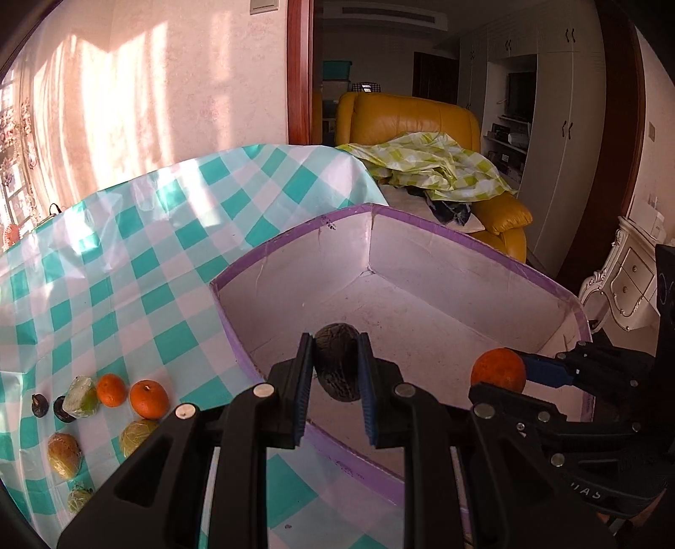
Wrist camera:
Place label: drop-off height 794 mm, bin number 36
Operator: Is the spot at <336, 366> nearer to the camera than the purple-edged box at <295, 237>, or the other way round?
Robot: the spot at <336, 366>
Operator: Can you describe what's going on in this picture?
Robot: Two dark grippers hold a dark wrinkled object and an orange round one near an open purple-edged box, with more produce-like items lying on a checked cloth and a yellow armchair in the room behind.
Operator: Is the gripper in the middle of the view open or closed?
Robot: Closed around a dark, wrinkled object
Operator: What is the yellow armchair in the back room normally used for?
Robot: It is used for sitting and relaxing.
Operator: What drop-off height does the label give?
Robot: 794 mm
